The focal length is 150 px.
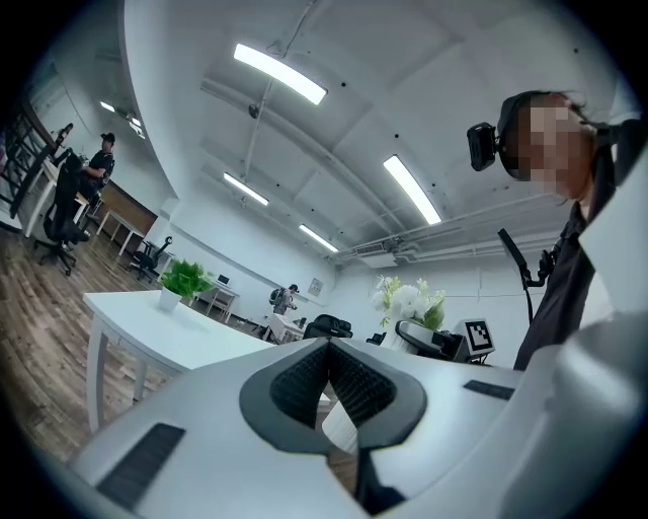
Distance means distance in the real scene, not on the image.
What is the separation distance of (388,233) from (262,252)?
341.5 centimetres

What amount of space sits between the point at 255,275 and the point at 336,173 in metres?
3.24

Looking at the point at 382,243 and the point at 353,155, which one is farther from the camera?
the point at 382,243

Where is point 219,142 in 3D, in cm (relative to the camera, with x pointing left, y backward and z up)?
(260.2, -266.1, 284.1)

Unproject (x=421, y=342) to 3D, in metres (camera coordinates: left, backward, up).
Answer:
(-0.146, -0.200, -0.127)

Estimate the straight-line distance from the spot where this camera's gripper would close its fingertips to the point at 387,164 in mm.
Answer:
1992

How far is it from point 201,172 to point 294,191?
2.80m

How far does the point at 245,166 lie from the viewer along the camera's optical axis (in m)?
3.02

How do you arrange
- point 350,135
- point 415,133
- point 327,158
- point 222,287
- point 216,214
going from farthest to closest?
1. point 216,214
2. point 222,287
3. point 327,158
4. point 350,135
5. point 415,133

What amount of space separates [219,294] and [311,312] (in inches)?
106.00

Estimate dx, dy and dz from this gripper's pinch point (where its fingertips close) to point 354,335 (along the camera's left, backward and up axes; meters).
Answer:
(-0.692, -3.583, -1.868)

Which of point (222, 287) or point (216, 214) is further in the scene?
point (216, 214)

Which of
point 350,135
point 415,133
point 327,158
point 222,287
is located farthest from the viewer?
point 222,287

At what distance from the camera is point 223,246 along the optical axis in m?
3.60

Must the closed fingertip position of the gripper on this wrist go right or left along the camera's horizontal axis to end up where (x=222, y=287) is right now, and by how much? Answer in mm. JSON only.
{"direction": "left", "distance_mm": 2342}

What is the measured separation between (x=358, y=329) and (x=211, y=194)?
551.9 centimetres

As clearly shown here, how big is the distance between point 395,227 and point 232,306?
428.4cm

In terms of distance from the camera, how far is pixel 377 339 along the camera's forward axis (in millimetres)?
2788

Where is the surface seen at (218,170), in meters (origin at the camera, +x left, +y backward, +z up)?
(2.999, -3.306, 2.466)

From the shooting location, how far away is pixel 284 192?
3.64 metres

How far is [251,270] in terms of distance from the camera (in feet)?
12.84

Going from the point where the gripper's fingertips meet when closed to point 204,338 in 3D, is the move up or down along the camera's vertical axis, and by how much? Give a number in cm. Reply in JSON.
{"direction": "down", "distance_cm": 28.2}

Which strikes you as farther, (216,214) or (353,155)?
(216,214)

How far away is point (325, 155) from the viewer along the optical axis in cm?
241.0

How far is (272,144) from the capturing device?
2.48m

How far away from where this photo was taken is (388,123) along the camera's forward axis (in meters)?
1.65

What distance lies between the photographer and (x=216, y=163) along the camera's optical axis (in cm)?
306.6
